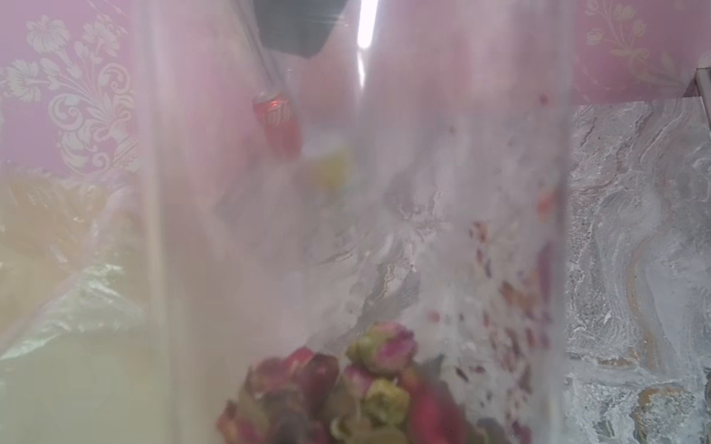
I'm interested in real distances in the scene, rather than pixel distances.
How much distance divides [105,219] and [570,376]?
33.0cm

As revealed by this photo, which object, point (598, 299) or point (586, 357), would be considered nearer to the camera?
point (586, 357)

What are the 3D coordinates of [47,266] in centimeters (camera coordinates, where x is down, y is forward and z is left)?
(2.6, 26.0, 19.2)

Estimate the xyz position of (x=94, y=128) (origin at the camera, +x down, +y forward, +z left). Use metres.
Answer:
(-0.125, 0.586, 0.370)

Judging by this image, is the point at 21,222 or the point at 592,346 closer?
the point at 21,222

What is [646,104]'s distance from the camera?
1.699 feet

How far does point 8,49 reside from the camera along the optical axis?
0.50m

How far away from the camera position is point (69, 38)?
1.811 ft

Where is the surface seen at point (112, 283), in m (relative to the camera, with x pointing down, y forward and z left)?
(0.017, 0.125, 0.073)

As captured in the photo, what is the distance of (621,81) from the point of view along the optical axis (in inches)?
22.86

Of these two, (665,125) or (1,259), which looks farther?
(665,125)

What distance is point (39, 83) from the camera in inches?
20.82

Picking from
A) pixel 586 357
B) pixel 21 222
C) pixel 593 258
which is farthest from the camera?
pixel 593 258

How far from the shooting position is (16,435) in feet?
0.35

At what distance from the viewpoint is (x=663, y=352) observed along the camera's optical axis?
0.30m

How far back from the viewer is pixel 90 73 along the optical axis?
1.888 ft

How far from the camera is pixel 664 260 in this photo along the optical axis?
1.164 feet

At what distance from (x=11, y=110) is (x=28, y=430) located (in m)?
0.55

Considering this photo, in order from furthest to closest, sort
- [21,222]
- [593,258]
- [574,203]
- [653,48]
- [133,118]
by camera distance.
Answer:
[133,118]
[653,48]
[574,203]
[593,258]
[21,222]

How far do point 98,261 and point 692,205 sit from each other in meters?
0.49

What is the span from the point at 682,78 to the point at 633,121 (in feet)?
0.43

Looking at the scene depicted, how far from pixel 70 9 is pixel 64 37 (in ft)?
0.12

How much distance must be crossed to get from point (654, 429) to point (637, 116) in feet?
1.28
